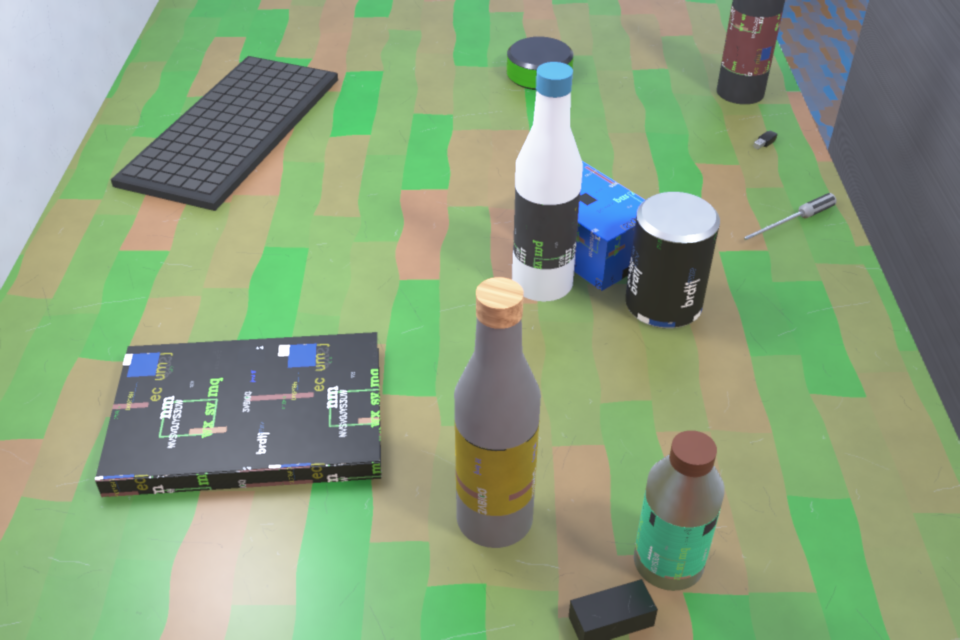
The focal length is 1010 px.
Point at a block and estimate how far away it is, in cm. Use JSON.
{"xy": [613, 612], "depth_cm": 70.2}
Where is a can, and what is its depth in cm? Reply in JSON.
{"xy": [534, 56], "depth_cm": 127.0}
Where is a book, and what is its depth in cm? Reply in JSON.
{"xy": [244, 415], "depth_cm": 83.8}
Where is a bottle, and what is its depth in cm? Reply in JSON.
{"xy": [547, 192], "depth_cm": 89.2}
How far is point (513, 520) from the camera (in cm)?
74.9
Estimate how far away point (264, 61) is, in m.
1.295
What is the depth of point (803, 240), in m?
1.050
